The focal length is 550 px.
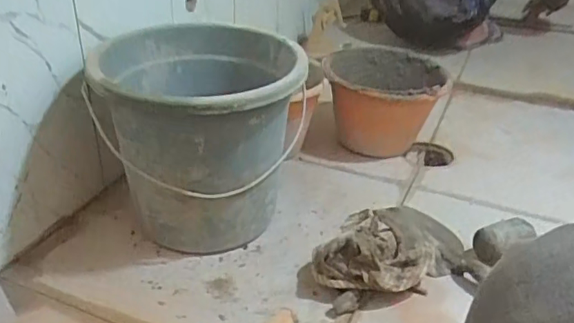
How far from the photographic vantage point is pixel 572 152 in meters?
1.17

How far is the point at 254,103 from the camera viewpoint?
0.69 meters

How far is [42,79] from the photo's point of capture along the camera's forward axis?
2.726 feet

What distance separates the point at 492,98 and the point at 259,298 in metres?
0.86

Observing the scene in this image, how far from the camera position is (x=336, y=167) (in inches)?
42.34

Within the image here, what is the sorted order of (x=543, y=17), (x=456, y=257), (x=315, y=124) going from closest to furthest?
1. (x=456, y=257)
2. (x=315, y=124)
3. (x=543, y=17)

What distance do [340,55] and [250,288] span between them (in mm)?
507

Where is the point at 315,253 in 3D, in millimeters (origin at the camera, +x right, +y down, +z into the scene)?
(41, 130, 785)

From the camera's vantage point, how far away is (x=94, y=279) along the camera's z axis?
81.5 cm

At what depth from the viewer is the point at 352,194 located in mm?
1017

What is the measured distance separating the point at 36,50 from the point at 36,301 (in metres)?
0.35

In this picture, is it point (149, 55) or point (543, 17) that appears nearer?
point (149, 55)

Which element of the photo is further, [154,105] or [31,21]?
[31,21]

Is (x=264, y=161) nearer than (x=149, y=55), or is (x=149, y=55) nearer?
(x=264, y=161)

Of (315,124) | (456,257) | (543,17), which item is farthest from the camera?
(543,17)

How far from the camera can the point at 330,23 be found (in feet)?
5.13

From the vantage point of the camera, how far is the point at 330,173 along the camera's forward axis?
1.05 m

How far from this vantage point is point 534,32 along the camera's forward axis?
5.809 ft

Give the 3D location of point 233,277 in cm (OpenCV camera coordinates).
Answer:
(-7.9, 17.1, 82.1)

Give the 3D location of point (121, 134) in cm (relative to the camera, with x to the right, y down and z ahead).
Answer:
(-22.9, -3.7, 76.3)

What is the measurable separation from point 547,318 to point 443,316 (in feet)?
1.94

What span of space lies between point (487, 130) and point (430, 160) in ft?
0.60

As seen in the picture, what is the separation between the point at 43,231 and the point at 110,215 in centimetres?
10.6
